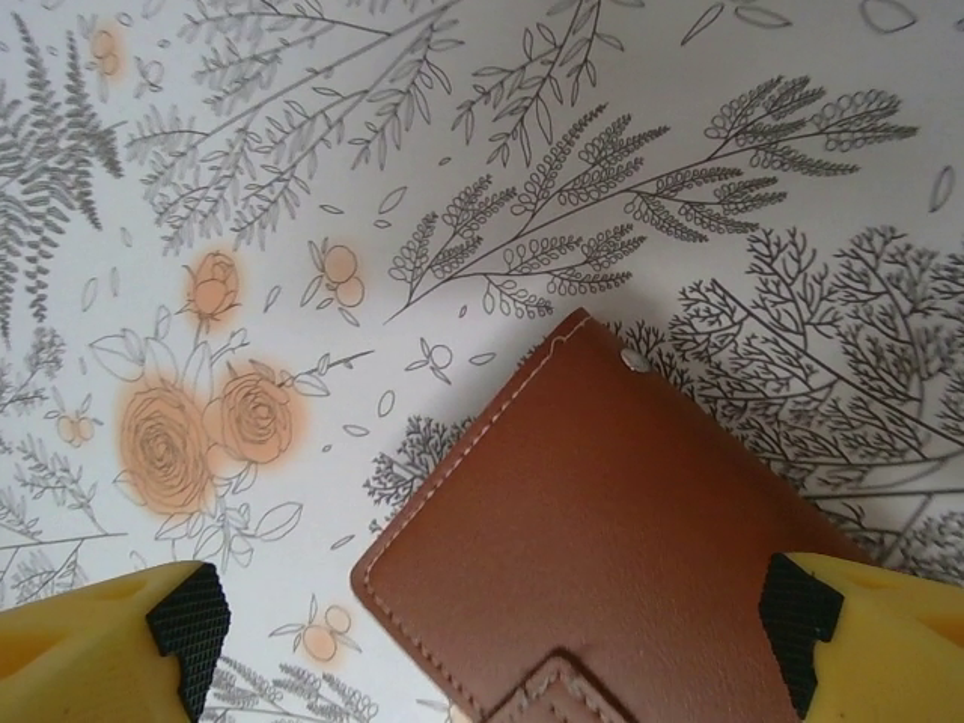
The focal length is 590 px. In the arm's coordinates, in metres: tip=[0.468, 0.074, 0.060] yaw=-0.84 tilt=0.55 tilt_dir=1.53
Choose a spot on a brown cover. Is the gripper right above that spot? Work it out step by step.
Brown cover: at (597, 527)
Spot straight below the gripper: (536, 539)
Offset right in the image: about 0.010 m
Offset up in the image: about 0.003 m
Image right, in the arm's axes = (cos(yaw), sin(yaw)) = (cos(-0.84), sin(-0.84)) = (0.667, -0.745)
Image up, in the arm's axes = (-sin(yaw), cos(yaw)) = (0.745, 0.667)
Move = offset right * image right + offset up * image up = 0.010 * (0.667, -0.745) + 0.003 * (0.745, 0.667) = (0.009, -0.005) m
New position = tip + move = (0.468, 0.074) + (0.009, -0.005) = (0.477, 0.069) m
Distance to move = sqrt(0.009^2 + (-0.005)^2) = 0.010 m
Lined up (within 0.02 m)? 0.010 < 0.02, so yes
